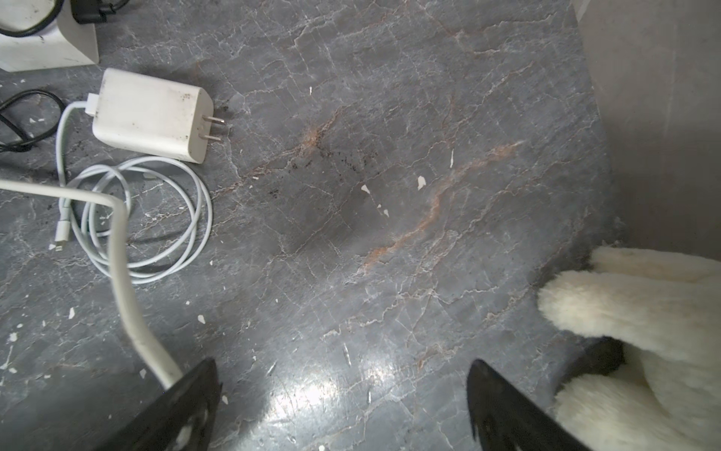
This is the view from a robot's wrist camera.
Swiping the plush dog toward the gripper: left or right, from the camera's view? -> left
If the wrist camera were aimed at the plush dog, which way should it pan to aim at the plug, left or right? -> left
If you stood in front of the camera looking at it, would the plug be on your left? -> no
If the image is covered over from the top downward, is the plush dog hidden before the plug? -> no
